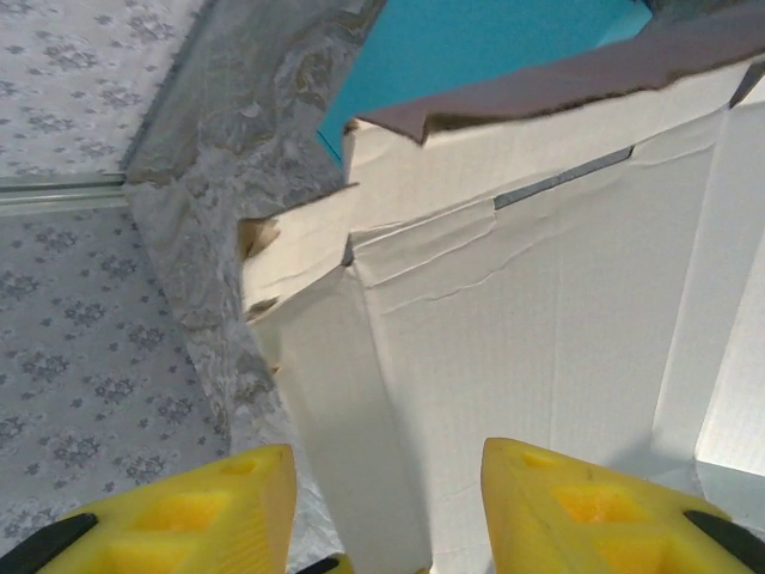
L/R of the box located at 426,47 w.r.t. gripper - Right.
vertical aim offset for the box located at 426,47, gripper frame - 84 millimetres up.
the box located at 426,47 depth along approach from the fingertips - 265 millimetres.
